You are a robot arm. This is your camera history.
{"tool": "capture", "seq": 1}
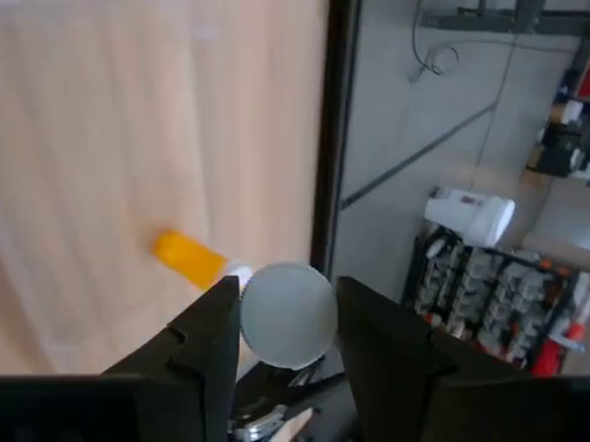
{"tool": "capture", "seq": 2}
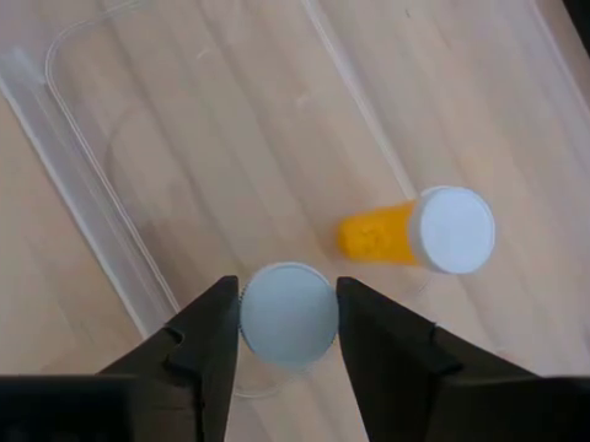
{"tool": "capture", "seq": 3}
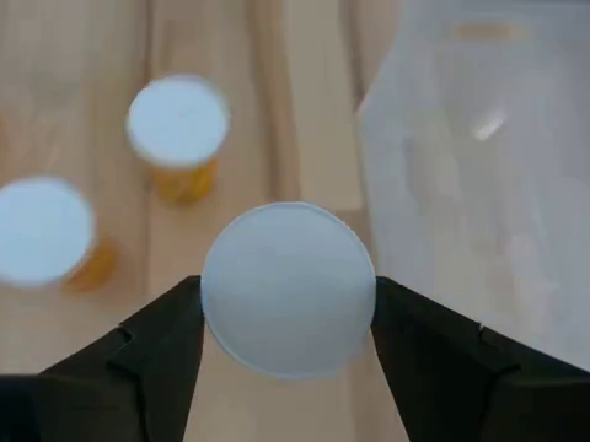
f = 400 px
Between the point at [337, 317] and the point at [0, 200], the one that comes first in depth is the point at [337, 317].
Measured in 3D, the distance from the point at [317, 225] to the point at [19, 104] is 0.225 meters.
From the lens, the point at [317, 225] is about 0.105 meters away.
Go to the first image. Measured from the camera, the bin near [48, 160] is 0.177 meters away.
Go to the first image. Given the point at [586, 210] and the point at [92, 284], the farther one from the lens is the point at [586, 210].
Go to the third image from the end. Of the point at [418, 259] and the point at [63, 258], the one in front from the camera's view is the point at [63, 258].
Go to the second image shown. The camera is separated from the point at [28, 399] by 0.032 meters.
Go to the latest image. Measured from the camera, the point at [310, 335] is 0.104 meters away.
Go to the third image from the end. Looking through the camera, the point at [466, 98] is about 3.056 meters away.
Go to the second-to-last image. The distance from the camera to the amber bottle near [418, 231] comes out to 0.137 meters.
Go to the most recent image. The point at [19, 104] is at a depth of 0.227 meters.
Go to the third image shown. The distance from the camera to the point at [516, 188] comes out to 0.296 meters.
